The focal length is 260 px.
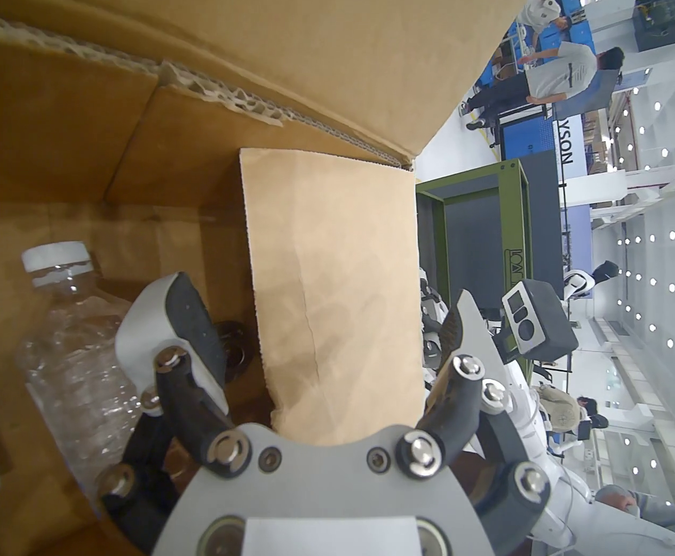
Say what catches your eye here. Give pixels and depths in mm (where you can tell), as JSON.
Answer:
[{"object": "clear plastic bottle", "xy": [70, 337]}, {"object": "flat brown paper bag", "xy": [325, 220], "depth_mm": 159}]

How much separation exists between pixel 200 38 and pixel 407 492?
14.9 cm

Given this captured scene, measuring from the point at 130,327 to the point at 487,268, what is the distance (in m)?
1.190

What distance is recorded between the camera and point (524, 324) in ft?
0.732

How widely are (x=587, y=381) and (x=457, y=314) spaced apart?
590.8cm

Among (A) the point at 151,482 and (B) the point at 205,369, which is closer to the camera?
(A) the point at 151,482

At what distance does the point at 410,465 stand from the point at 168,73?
0.467 ft

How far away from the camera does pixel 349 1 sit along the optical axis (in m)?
0.096

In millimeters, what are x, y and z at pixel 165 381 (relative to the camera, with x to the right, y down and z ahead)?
(-50, 30, 69)

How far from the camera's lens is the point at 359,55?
117mm

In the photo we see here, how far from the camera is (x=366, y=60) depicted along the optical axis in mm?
121

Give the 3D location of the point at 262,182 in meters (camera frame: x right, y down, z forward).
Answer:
(-0.042, -0.053, 0.139)

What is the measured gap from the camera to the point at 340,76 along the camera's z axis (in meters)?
0.122

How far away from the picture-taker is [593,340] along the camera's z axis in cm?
424.9

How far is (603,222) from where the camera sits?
3981mm

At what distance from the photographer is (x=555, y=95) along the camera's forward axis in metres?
2.641
